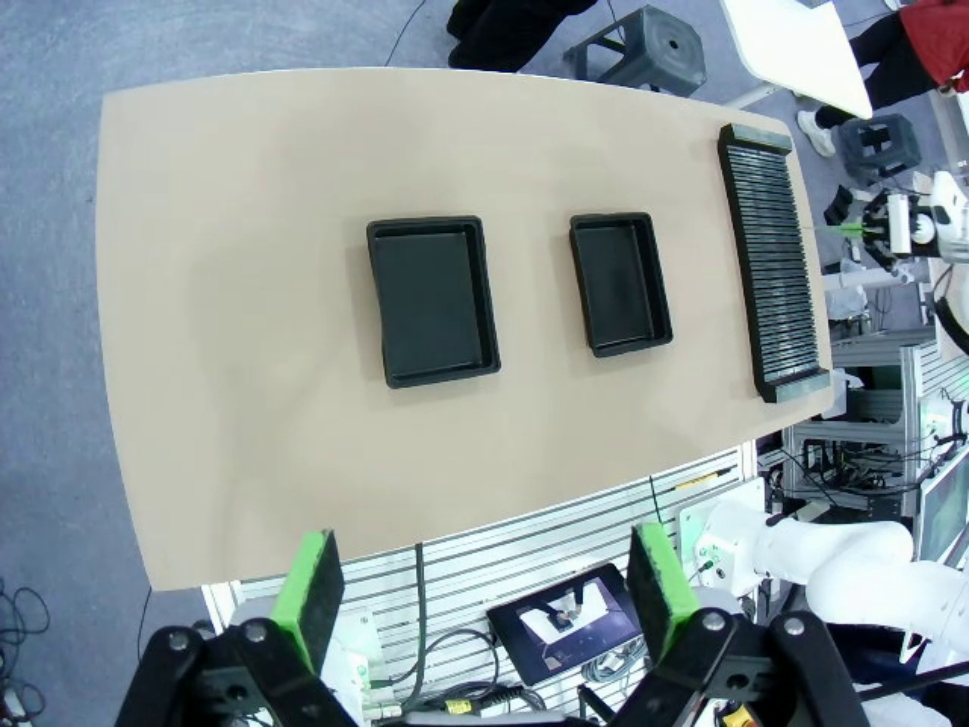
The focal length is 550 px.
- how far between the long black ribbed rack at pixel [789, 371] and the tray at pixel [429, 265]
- The distance is about 65.9 cm.
